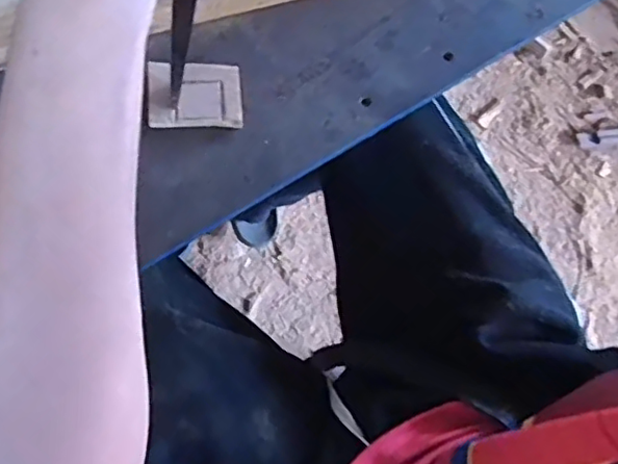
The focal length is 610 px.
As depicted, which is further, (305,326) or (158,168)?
(305,326)

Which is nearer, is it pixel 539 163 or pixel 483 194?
pixel 483 194

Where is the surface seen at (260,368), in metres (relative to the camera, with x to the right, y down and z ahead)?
(-0.042, 0.112, 0.522)

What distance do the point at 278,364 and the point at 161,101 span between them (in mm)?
259

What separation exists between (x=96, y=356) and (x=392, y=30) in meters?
0.309

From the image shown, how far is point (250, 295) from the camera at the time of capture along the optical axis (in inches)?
43.54

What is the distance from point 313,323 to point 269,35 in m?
0.760

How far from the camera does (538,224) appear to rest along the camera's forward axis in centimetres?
123.5

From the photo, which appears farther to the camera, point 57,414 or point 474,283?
point 474,283

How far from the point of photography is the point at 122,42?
180mm

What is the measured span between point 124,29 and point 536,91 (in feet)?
4.234

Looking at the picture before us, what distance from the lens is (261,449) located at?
1.569 ft

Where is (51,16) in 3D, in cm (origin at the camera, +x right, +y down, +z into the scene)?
(-7.4, -6.2, 16.2)

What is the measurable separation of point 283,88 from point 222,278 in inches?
29.02

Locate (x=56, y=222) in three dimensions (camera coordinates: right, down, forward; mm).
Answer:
(-80, -3, 186)

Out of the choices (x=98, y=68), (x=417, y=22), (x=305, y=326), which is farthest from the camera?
(x=305, y=326)

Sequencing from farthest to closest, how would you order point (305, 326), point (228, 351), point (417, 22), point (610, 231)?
point (610, 231), point (305, 326), point (228, 351), point (417, 22)

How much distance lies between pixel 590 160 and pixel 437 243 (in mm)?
877

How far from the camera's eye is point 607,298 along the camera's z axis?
1.214 meters

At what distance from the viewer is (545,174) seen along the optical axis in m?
1.273

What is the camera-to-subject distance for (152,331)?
48.1 centimetres

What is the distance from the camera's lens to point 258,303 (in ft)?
3.625

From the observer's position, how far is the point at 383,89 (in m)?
0.413
